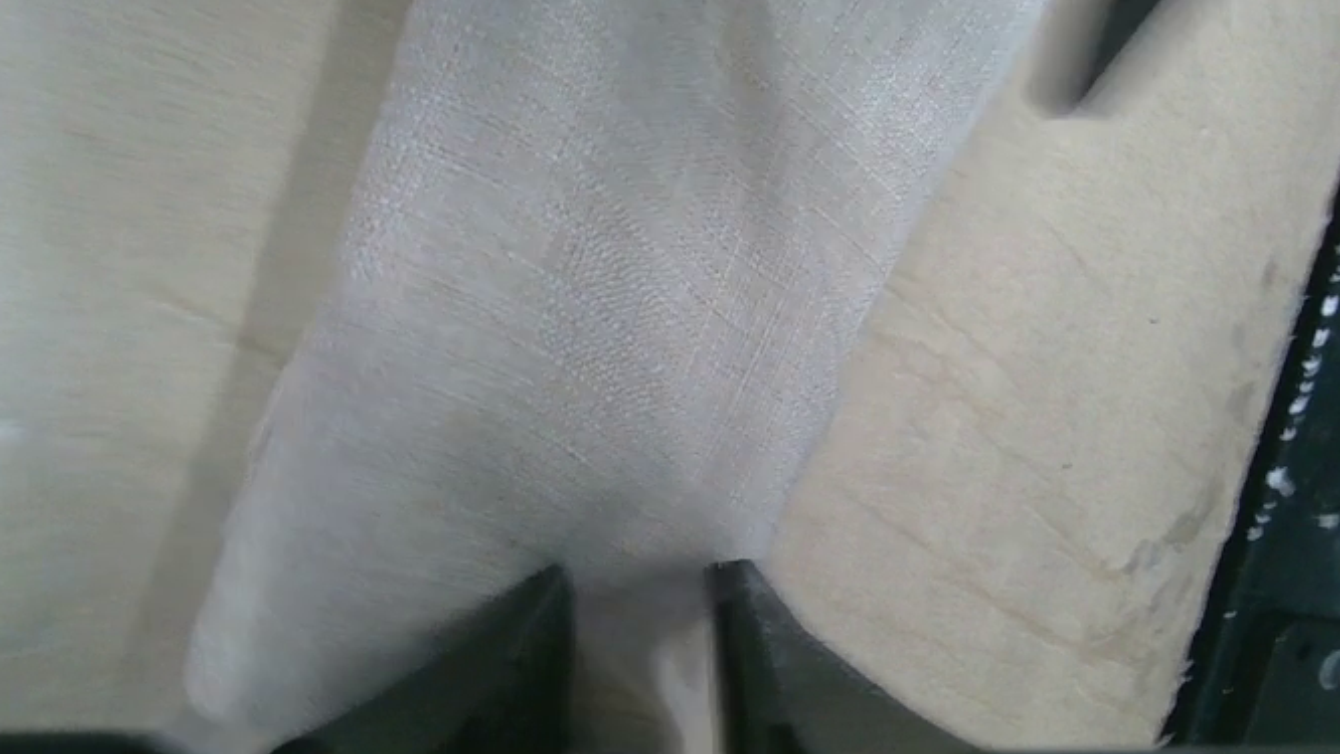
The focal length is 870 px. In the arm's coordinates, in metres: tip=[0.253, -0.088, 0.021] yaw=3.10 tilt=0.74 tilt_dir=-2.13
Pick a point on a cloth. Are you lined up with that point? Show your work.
Cloth: at (677, 115)
Going straight down, the gripper lands at: (631, 559)
Gap right in the image ≈ 0.008 m
Gap up in the image ≈ 0.077 m
Image right, in the arm's axes = (cos(yaw), sin(yaw)) = (cos(3.10), sin(3.10)) = (-0.999, 0.042)
Image up, in the arm's axes = (-sin(yaw), cos(yaw)) = (-0.042, -0.999)
Move = gap right × image right + gap up × image up = 0.008 × (-0.999, 0.042) + 0.077 × (-0.042, -0.999) = (-0.011, -0.077) m
New position = tip + move = (0.253, -0.088) + (-0.011, -0.077) = (0.242, -0.165) m
Length of the move = √((-0.011)² + (-0.077)²) = 0.078 m
Lined up (within 0.02 m)? 0.078 ≥ 0.02, so no
